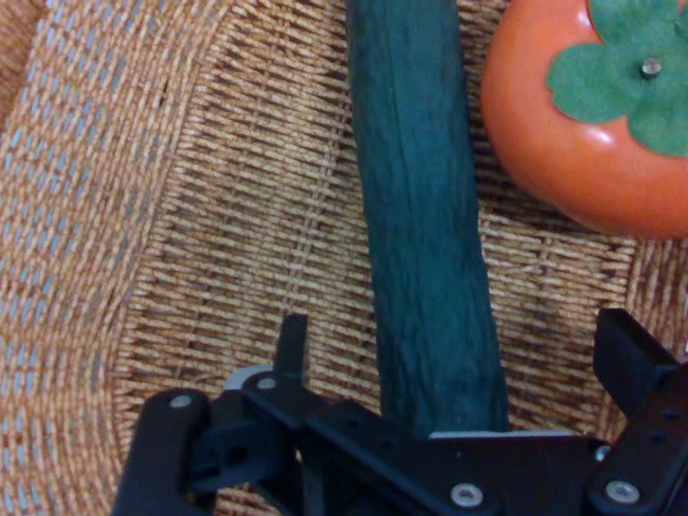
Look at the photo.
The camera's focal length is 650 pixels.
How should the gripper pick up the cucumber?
Close the jaws gently across its narrow width, near the middle of its length.

Does the camera see the spot at [255, 453] from a shorter distance than the spot at [123, 288]?
Yes

How far is the spot at [104, 159] beyond the spot at [380, 29] as seen from the camera? Report lengths in inches. Just the number.
1.5

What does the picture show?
A robot gripper is over a woven wicker surface holding a long dark green cucumber and a round orange fruit with green leaves on top.

Which one's further back, the spot at [524, 421] or the spot at [512, 91]?
spot at [524, 421]

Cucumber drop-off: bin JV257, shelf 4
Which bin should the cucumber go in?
Bin JV257

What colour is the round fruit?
Orange

From this vantage point, how far off is the dark green cucumber at [425, 237]? Report lengths in inches. Just the number.
7.5

